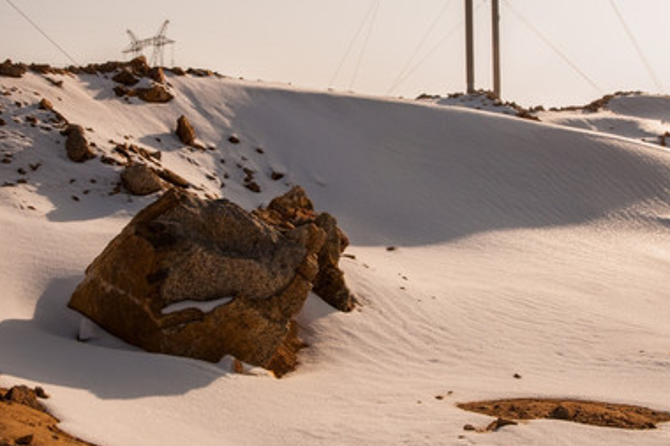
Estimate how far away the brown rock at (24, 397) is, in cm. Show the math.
Edges: (2, 396), (44, 408)
Real size ≈ 28.0 cm
Apparent size = √((44 − 2)² + (408 − 396)²) = 44 px
Focal length ≈ 820 px
Depth = focal length × real size ÷ apparent size = 820 × 28.0 ÷ 44 = 521.8 cm
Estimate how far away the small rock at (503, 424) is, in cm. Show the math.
Edges: (486, 430), (516, 420)
Real size ≈ 22.8 cm
Apparent size = √((516 − 486)² + (430 − 420)²) = 32 px
Depth = focal length × real size ÷ apparent size = 820 × 22.8 ÷ 32 = 584.2 cm
